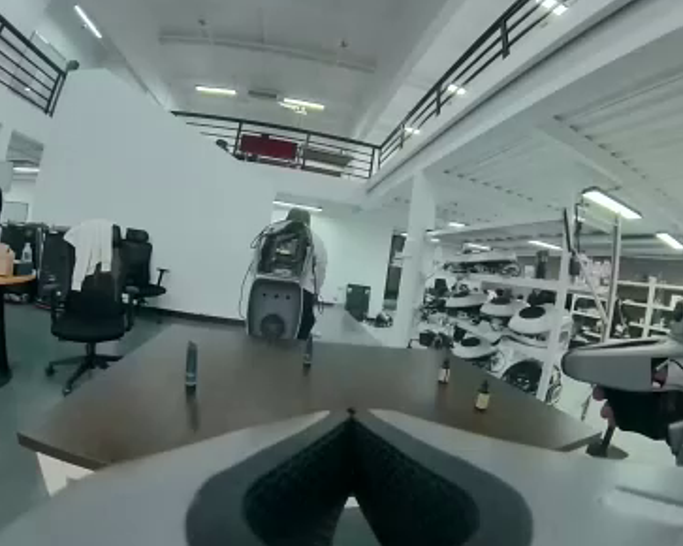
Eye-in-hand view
Quick one: depth of the bottles at pixel x=192, y=364?
(A) 80 cm (B) 57 cm
(B) 57 cm
depth check: the point at x=115, y=343 vs the point at x=550, y=360, which is farther
(A) the point at x=550, y=360 (B) the point at x=115, y=343
(B) the point at x=115, y=343
Is it the case that the point at x=552, y=420 is closer to the camera than the point at x=194, y=279?
(A) Yes (B) No
(A) Yes
Calculate the distance from the point at x=121, y=415 to the bottles at pixel x=192, y=364.
(A) 5 cm (B) 2 cm (C) 19 cm (D) 9 cm
(C) 19 cm
is the point at x=548, y=125 nearer to camera compared to the point at x=285, y=170
(A) Yes (B) No
(A) Yes
